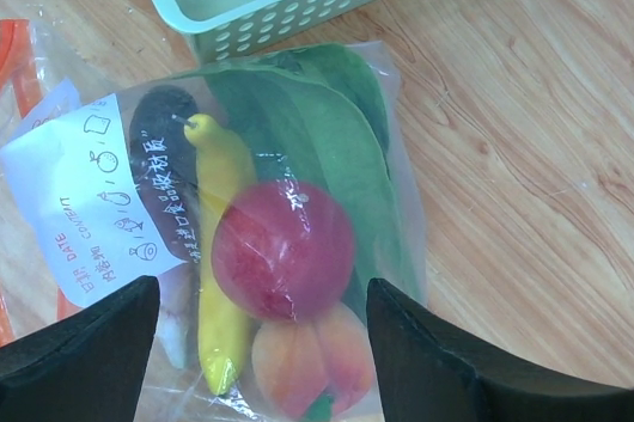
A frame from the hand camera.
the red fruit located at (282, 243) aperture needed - 72 mm
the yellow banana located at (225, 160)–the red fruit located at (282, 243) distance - 54 mm
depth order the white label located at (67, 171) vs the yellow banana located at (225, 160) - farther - the yellow banana
